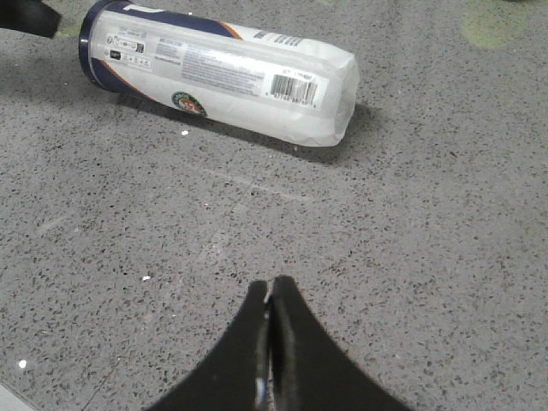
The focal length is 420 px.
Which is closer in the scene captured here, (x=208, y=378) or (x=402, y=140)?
(x=208, y=378)

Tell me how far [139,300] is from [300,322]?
0.193 m

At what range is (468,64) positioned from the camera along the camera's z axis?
38.4 centimetres

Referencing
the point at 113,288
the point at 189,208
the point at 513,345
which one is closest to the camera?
the point at 513,345

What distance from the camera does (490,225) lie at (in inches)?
10.88

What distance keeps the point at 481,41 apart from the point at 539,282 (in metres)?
0.256

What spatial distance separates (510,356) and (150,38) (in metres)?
0.315

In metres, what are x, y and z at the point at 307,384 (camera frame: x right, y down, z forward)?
(0.006, 0.030, 0.067)

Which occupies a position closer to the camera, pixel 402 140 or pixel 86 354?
pixel 86 354

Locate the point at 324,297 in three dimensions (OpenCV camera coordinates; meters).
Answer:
(0.032, 0.061, 0.251)

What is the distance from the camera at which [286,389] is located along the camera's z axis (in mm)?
74

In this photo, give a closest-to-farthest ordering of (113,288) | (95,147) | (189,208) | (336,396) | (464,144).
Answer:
(336,396) < (113,288) < (189,208) < (464,144) < (95,147)

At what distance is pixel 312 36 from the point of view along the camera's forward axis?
0.428m

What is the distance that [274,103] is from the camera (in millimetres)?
296

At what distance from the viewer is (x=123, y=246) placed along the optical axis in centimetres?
28.3

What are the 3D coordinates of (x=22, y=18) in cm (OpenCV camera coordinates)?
(-18.6, -13.3, 31.8)

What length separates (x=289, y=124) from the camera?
30.0cm

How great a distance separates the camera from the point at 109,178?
12.68 inches

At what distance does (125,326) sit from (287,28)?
33.1 centimetres

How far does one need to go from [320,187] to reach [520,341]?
150mm

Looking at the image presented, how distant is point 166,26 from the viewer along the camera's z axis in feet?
1.051

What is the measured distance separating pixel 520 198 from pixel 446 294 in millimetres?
96

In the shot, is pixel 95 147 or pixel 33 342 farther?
pixel 95 147
